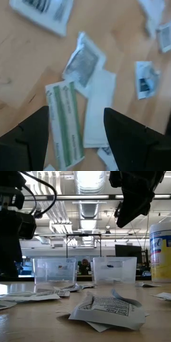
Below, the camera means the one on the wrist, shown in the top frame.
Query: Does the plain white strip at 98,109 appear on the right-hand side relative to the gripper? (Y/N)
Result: Y
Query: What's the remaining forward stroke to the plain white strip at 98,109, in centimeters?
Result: The approach-axis offset between the TCP and the plain white strip at 98,109 is 6.3 centimeters.
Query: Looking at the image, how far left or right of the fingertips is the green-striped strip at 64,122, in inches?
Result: Measured left/right from the fingertips, the green-striped strip at 64,122 sits 0.4 inches left.
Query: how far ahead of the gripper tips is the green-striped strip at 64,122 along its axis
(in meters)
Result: Along where the gripper points, the separation between its tips and the green-striped strip at 64,122 is 0.034 meters.
